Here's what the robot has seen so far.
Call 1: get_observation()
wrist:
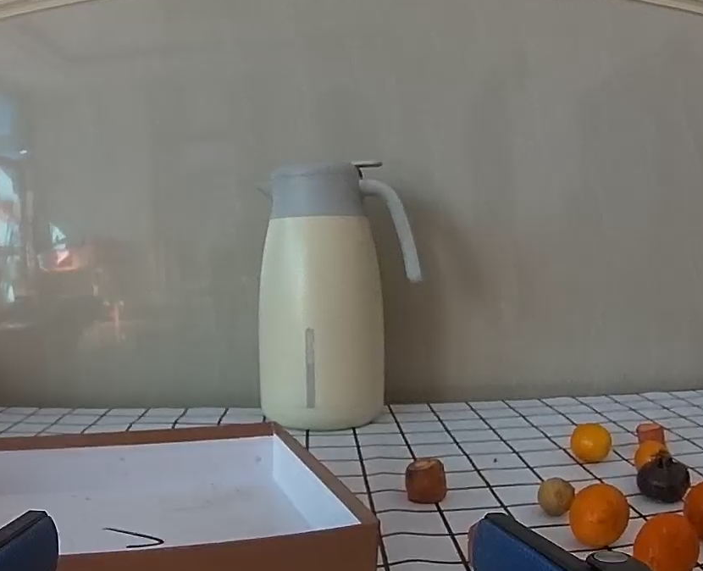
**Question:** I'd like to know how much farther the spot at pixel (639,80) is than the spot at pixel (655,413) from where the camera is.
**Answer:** The spot at pixel (639,80) is farther by 126 millimetres.

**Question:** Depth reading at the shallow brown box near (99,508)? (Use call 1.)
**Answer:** That's 402 millimetres.

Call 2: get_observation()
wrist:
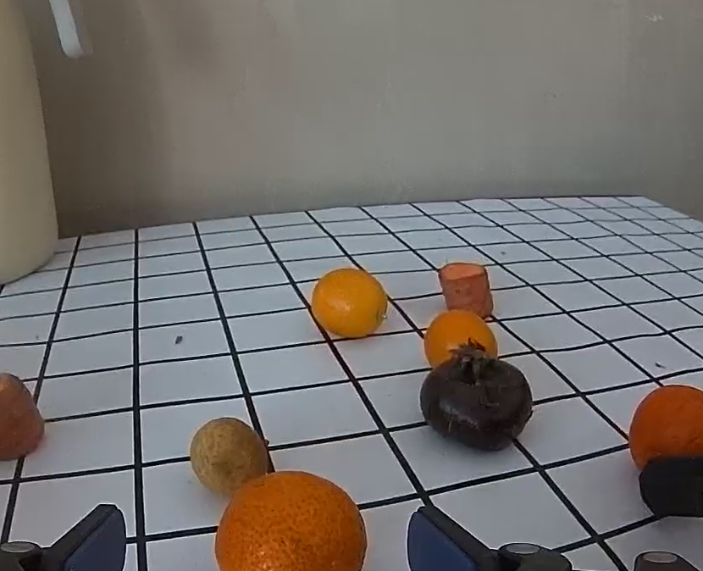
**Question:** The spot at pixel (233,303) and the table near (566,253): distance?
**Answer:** My estimate is 245 millimetres.

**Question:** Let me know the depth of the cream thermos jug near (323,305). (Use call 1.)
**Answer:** Roughly 624 millimetres.

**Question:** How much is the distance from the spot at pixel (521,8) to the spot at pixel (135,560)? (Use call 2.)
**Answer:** Straight line: 580 millimetres.

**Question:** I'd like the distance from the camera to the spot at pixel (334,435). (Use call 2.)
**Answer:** Close to 237 millimetres.

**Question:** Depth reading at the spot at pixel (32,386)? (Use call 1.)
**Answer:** Maybe 747 millimetres.

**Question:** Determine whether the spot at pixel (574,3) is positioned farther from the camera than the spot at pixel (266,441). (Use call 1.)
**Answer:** Yep

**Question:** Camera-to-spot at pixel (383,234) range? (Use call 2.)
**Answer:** That's 476 millimetres.

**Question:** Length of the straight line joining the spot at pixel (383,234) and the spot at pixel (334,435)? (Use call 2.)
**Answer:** Roughly 260 millimetres in a straight line.

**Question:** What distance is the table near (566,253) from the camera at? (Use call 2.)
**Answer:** The table near (566,253) sits about 446 millimetres away.

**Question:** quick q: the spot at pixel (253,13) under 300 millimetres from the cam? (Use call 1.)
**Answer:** Nope

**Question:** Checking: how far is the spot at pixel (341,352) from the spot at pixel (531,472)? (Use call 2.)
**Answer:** My estimate is 116 millimetres.

